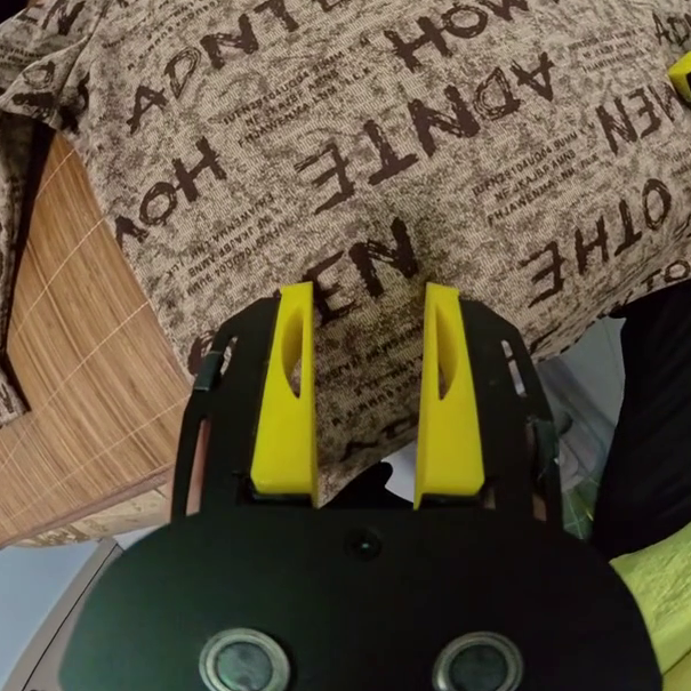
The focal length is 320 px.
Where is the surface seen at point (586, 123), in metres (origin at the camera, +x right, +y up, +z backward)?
(0.216, 0.188, -0.191)

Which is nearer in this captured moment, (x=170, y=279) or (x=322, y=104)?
(x=322, y=104)

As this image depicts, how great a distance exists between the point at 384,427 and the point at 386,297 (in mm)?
132

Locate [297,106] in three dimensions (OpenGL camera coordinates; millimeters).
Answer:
(-42, 193, -217)

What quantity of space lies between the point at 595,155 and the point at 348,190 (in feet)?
0.747

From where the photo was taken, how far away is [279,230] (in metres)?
0.244

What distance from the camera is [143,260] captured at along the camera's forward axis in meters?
0.261

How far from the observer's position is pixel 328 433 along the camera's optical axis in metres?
0.305

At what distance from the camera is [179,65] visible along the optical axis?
0.659 ft

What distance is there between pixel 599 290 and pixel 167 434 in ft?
1.566

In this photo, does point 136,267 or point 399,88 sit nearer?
point 399,88

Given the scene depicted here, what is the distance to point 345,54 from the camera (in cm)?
19.6

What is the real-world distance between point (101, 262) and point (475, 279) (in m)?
0.367

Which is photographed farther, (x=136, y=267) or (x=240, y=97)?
(x=136, y=267)

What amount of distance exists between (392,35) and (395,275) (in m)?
0.208

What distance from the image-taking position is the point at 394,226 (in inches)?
9.45

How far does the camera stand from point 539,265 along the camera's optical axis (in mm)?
238

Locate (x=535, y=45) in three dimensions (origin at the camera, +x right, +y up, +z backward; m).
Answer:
(0.169, 0.259, -0.172)

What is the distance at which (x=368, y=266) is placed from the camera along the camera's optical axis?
250 millimetres

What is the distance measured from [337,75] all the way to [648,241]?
1.139 ft

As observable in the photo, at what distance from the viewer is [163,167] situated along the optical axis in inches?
9.33
